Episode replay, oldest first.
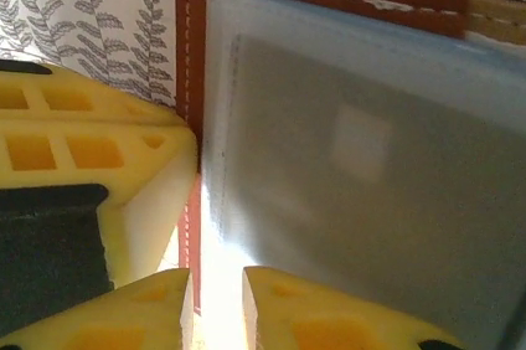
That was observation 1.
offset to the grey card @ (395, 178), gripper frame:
27 mm to the right, then 30 mm up, then 7 mm back
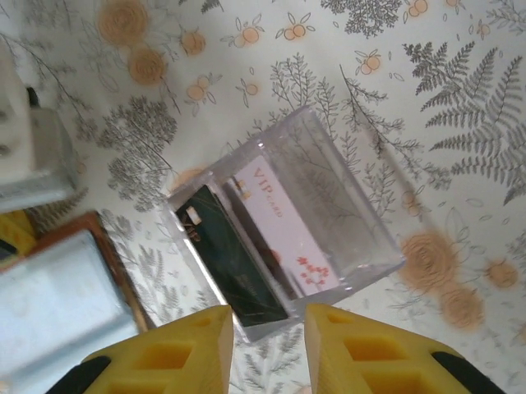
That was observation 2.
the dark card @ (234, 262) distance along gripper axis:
93 mm
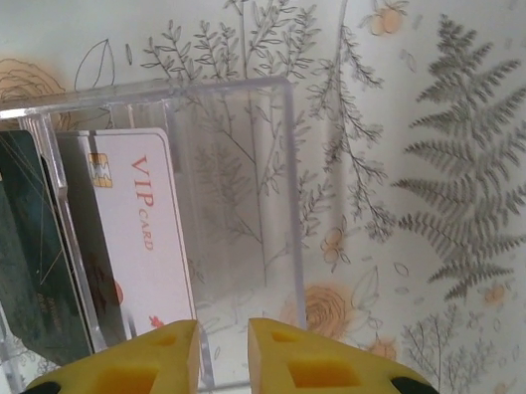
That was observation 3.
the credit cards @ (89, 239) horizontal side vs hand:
left
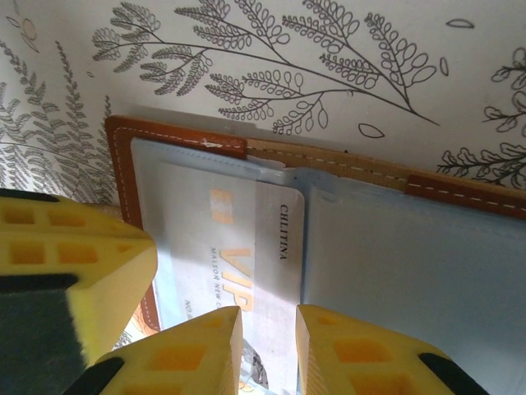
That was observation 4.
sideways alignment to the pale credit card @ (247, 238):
7 mm to the left
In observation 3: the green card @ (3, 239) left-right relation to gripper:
left
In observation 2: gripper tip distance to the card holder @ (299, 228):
91 mm
